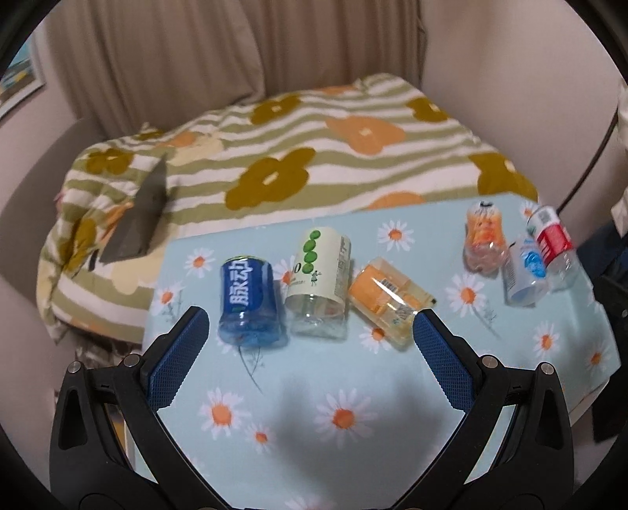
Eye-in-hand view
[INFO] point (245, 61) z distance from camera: 949 millimetres
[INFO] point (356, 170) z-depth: 676 millimetres
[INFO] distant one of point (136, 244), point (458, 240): point (136, 244)
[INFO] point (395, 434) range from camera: 176 millimetres
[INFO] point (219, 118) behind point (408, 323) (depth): 875 millimetres
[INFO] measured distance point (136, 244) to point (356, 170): 724 millimetres
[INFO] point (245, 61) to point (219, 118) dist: 338 millimetres
